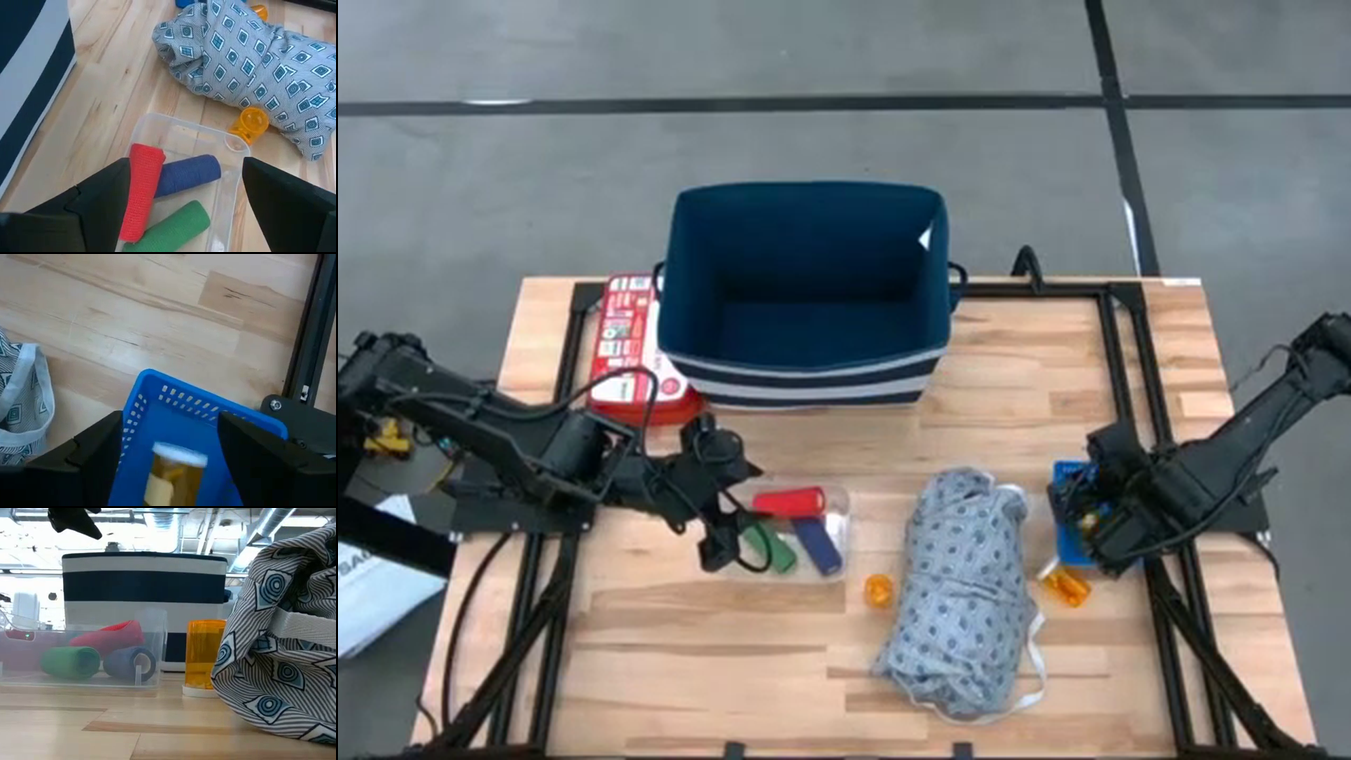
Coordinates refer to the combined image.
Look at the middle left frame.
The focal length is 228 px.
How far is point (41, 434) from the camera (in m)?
0.16
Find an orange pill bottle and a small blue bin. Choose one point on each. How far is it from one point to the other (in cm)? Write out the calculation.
Orange pill bottle: at (175, 472), depth ≈ 16.4 cm
Small blue bin: at (197, 428), depth ≈ 21.6 cm
Difference across the image ≈ 3.4 cm
Depth difference = 21.6 - 16.4 = 5.2 cm
Distance = √(difference across the image² + depth difference²) = √(3.4² + 5.2²) = 6.2 cm
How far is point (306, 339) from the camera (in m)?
0.22
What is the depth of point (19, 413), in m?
0.19
